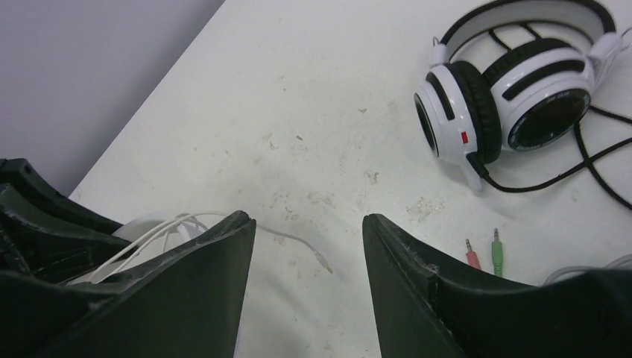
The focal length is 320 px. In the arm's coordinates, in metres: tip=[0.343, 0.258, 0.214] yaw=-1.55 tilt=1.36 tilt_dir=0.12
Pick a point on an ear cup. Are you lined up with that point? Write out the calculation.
Ear cup: pixel (540, 45)
Where the gripper would land if lowered straight down: (398, 283)
Error right in the picture ≈ 0.151 m
Error up in the picture ≈ 0.155 m
Picture right, in the arm's axes = (cos(yaw), sin(yaw)) = (cos(-1.55), sin(-1.55)) = (0.021, -1.000)
Picture up, in the arm's axes = (-sin(yaw), cos(yaw)) = (1.000, 0.021)
Move = error right × picture right + error up × picture up = 0.151 × (0.021, -1.000) + 0.155 × (1.000, 0.021) = (0.158, -0.148) m
Target = tip + move = (0.343, 0.258) + (0.158, -0.148) = (0.501, 0.110) m
Distance to move = √(0.158² + (-0.148)²) = 0.216 m
Lined up (within 0.02 m)? 0.216 ≥ 0.02, so no
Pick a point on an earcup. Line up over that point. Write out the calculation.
Earcup: pixel (472, 83)
Where the gripper would land if lowered straight down: (398, 283)
Error right in the picture ≈ 0.097 m
Error up in the picture ≈ 0.134 m
Picture right, in the arm's axes = (cos(yaw), sin(yaw)) = (cos(-1.55), sin(-1.55)) = (0.021, -1.000)
Picture up, in the arm's axes = (-sin(yaw), cos(yaw)) = (1.000, 0.021)
Move = error right × picture right + error up × picture up = 0.097 × (0.021, -1.000) + 0.134 × (1.000, 0.021) = (0.136, -0.094) m
Target = tip + move = (0.343, 0.258) + (0.136, -0.094) = (0.479, 0.164) m
Distance to move = √(0.136² + (-0.094)²) = 0.165 m
Lined up already (within 0.02 m)? 0.165 ≥ 0.02, so no
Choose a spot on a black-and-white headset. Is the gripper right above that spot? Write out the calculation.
Black-and-white headset: pixel (510, 107)
Where the gripper would land if lowered straight down: (398, 283)
Error right in the picture ≈ 0.120 m
Error up in the picture ≈ 0.114 m
Picture right, in the arm's axes = (cos(yaw), sin(yaw)) = (cos(-1.55), sin(-1.55)) = (0.021, -1.000)
Picture up, in the arm's axes = (-sin(yaw), cos(yaw)) = (1.000, 0.021)
Move = error right × picture right + error up × picture up = 0.120 × (0.021, -1.000) + 0.114 × (1.000, 0.021) = (0.117, -0.118) m
Target = tip + move = (0.343, 0.258) + (0.117, -0.118) = (0.460, 0.140) m
Distance to move = √(0.117² + (-0.118)²) = 0.166 m
Lined up (within 0.02 m)? 0.166 ≥ 0.02, so no
